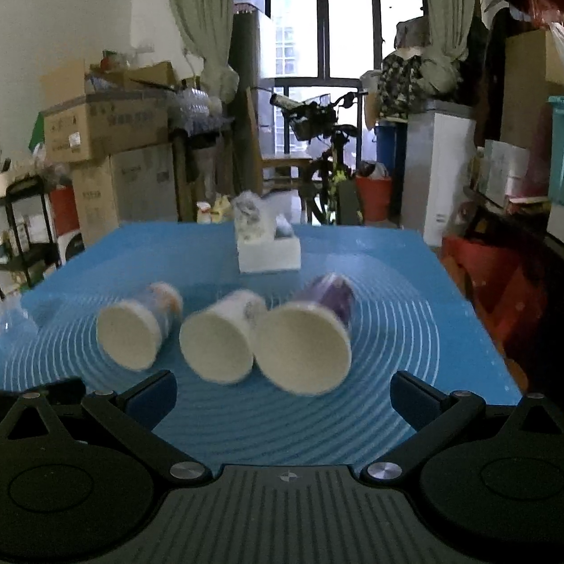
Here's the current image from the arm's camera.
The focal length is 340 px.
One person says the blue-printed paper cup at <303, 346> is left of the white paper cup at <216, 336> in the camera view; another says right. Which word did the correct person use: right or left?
Right

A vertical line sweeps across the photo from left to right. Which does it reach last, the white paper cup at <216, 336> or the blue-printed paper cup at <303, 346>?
The blue-printed paper cup

